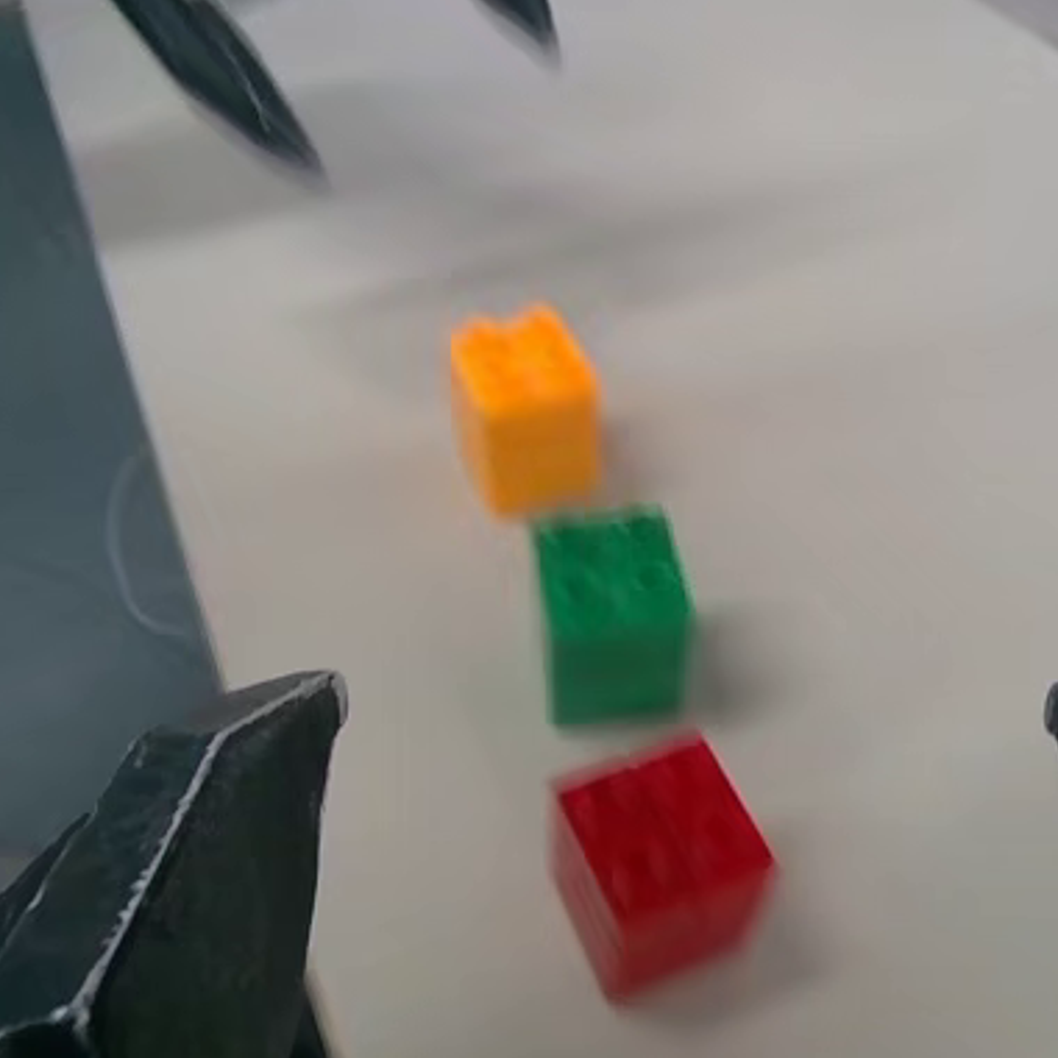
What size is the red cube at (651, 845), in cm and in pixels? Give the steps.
Actual size: about 4.1 cm
Opposite edges: (613, 764), (704, 958)
Apparent size = sqrt((704 - 613)^2 + (958 - 764)^2) = 214 px
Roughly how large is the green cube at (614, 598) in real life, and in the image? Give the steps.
Actual size: about 4.5 cm
Opposite edges: (606, 513), (626, 716)
Apparent size = sqrt((626 - 606)^2 + (716 - 513)^2) = 204 px
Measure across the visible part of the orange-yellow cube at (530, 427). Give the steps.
Actual size: about 4.6 cm
Opposite edges: (509, 324), (547, 504)
Apparent size = sqrt((547 - 509)^2 + (504 - 324)^2) = 184 px
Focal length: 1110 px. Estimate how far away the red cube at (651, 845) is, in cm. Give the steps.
Depth = focal length * actual size / apparent size = 1110 * 4.1 / 214 = 21.3 cm
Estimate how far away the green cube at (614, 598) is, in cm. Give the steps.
Depth = focal length * actual size / apparent size = 1110 * 4.5 / 204 = 24.5 cm
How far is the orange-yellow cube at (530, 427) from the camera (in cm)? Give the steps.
Depth = focal length * actual size / apparent size = 1110 * 4.6 / 184 = 27.8 cm
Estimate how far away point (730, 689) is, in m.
0.256
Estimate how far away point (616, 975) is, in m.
0.203
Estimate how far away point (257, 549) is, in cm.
28.2
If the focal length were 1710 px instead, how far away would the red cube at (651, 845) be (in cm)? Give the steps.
Depth = focal length * actual size / apparent size = 1710 * 4.1 / 214 = 32.8 cm
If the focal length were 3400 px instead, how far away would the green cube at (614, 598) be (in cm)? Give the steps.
Depth = focal length * actual size / apparent size = 3400 * 4.5 / 204 = 75.0 cm
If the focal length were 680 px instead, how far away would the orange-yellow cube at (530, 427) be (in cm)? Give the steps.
Depth = focal length * actual size / apparent size = 680 * 4.6 / 184 = 17.0 cm
